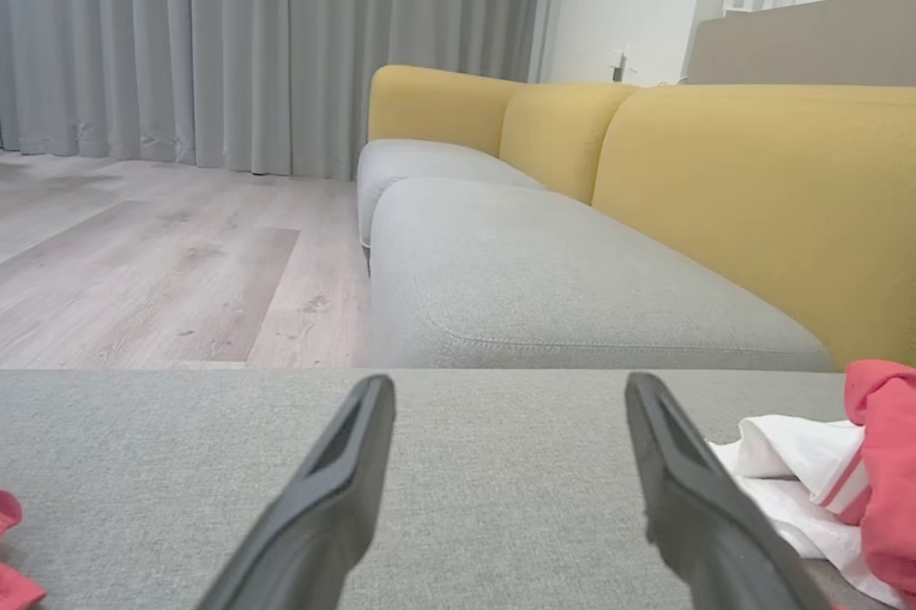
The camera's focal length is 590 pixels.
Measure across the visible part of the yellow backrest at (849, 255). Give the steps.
Actual span ≈ 38.3 cm
Edge pixels: (833, 352), (879, 87)
Apparent span = √((879 - 833)² + (352 - 87)²) = 269 px
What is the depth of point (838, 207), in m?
0.812
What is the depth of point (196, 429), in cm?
31.9
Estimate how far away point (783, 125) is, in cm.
94.2
